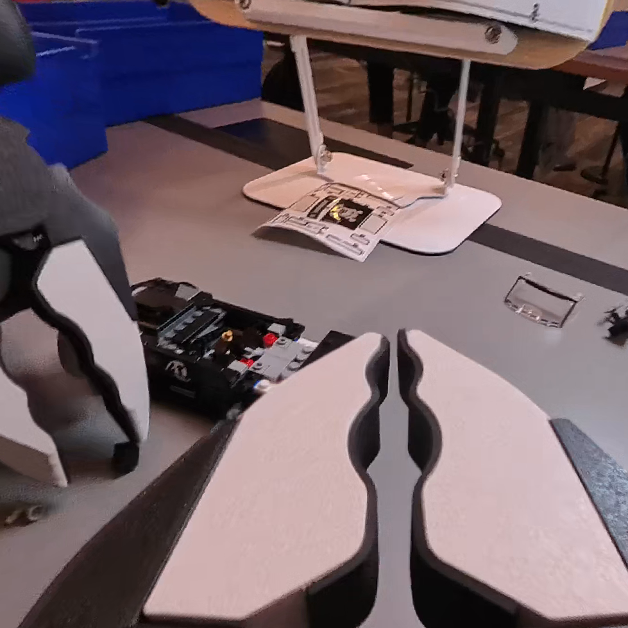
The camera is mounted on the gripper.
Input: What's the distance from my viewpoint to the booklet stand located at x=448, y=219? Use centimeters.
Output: About 48.7cm
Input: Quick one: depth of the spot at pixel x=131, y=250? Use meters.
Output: About 0.439m
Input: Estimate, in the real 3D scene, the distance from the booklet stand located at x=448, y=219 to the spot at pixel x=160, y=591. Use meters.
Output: About 0.463m
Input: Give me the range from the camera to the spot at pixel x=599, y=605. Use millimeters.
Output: About 56mm
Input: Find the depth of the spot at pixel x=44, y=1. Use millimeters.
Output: About 798mm
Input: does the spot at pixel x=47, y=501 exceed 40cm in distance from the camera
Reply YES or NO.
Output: NO
